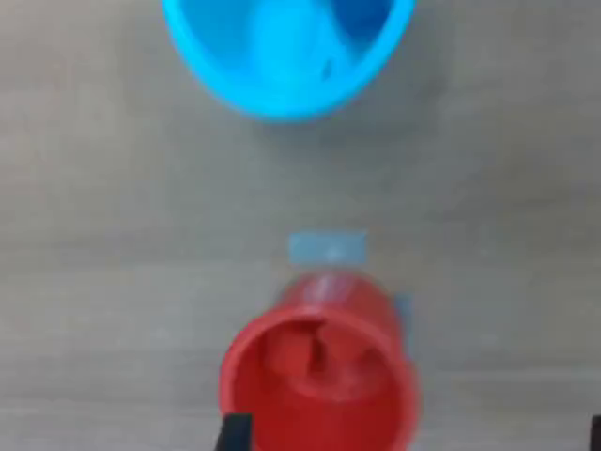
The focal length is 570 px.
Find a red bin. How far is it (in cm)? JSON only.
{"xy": [318, 375], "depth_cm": 34.6}
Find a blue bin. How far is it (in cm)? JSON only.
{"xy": [282, 57], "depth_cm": 29.3}
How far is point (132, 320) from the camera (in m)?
0.367
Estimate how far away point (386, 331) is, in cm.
27.2
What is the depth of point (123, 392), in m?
0.384
